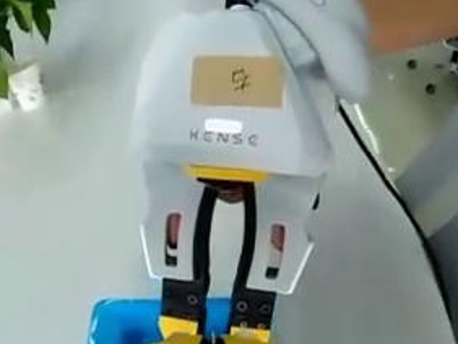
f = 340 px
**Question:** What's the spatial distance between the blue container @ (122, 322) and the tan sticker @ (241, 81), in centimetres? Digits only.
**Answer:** 22.4

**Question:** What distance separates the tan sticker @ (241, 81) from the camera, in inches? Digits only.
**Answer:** 3.7

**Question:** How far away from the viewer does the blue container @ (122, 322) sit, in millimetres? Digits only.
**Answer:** 251

